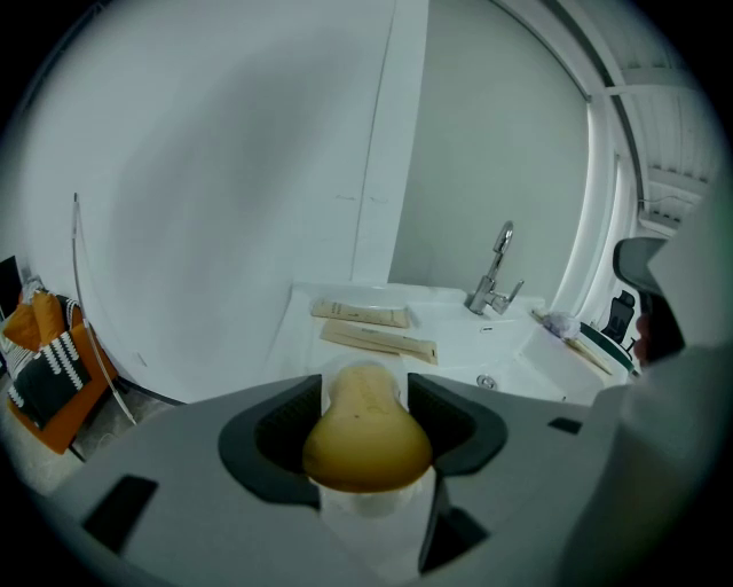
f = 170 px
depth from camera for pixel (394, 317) 36.7 cm
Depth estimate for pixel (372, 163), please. 31.7 cm
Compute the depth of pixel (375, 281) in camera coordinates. 43.4 cm
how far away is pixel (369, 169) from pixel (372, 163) 1.5 cm
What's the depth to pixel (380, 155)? 31.2 cm
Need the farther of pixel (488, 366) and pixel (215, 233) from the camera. pixel (488, 366)
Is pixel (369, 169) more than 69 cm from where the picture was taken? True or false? false
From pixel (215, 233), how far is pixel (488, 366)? 81.3 cm
